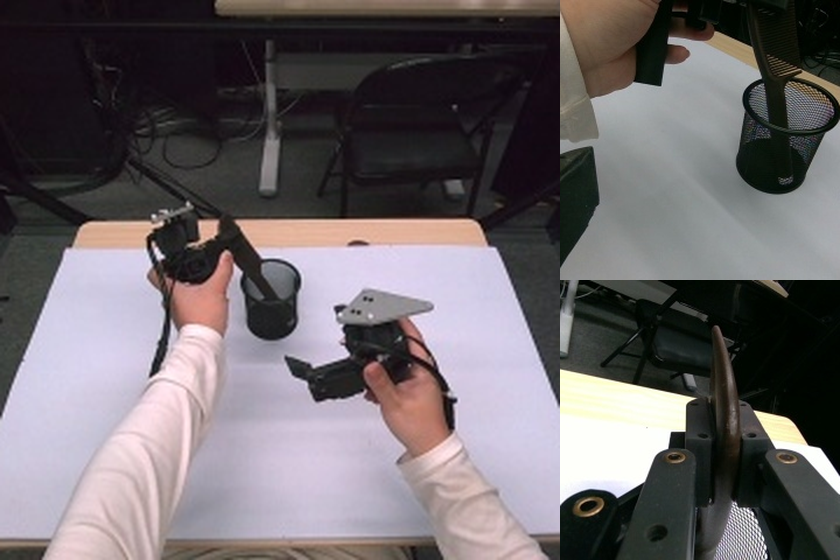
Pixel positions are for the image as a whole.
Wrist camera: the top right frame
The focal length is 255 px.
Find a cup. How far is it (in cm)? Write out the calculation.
Position in the image: (782, 140)
Opposite edges: (741, 131), (820, 140)
Apparent size = sqrt((820 - 741)**2 + (140 - 131)**2) = 80 px
Real size ~ 7.4 cm
Distance from the camera = focal length * real size / apparent size = 255 * 7.4 / 80 = 23.6 cm
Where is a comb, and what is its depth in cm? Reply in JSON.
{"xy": [774, 64], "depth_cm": 21.0}
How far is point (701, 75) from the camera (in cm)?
45.7
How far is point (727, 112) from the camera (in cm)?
38.3
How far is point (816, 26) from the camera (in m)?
1.721
